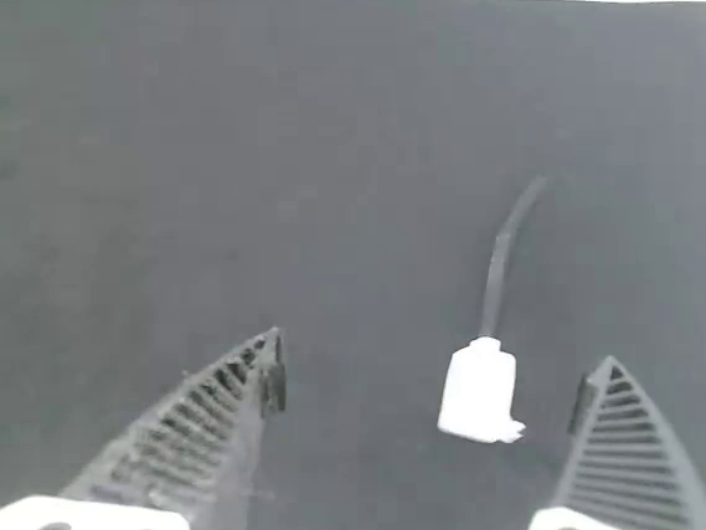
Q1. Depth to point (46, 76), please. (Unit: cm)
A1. That's 32.8 centimeters.

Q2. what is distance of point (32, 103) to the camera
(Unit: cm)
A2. Looks like 32.3 centimeters.

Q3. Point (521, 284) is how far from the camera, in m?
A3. About 0.360 meters.

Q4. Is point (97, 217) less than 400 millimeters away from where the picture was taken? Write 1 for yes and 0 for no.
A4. 1

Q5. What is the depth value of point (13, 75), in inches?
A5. Approximately 12.8 inches.

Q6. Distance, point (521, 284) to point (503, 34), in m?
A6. approx 0.177 meters

